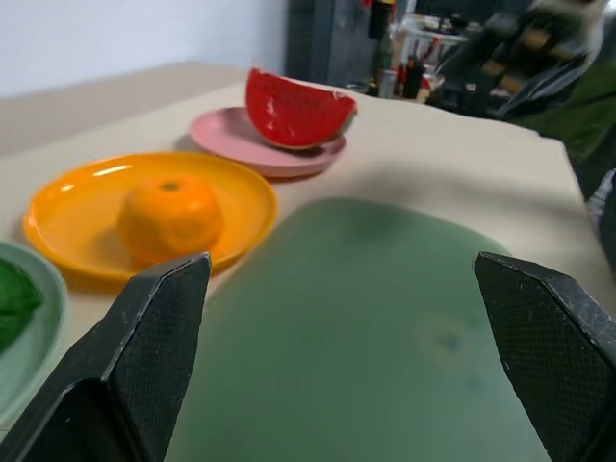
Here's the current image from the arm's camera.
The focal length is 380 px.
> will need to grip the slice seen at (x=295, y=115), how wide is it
~79 millimetres
